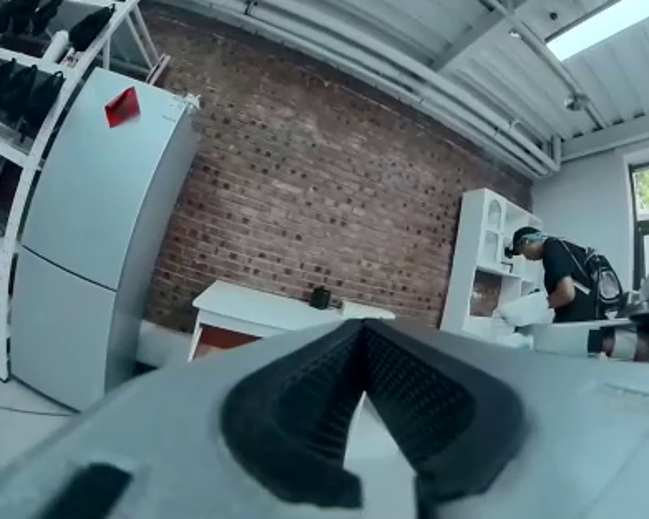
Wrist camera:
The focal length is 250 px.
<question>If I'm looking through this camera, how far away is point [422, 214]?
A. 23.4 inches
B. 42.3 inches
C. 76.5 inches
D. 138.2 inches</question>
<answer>C</answer>
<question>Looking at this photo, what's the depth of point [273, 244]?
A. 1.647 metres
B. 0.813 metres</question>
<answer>A</answer>
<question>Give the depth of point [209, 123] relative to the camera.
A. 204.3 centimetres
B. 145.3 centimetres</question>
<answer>B</answer>
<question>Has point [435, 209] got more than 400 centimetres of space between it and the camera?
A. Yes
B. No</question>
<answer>B</answer>
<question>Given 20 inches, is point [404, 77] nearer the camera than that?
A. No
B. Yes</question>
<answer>A</answer>
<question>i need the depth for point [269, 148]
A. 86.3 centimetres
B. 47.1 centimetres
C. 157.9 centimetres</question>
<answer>C</answer>
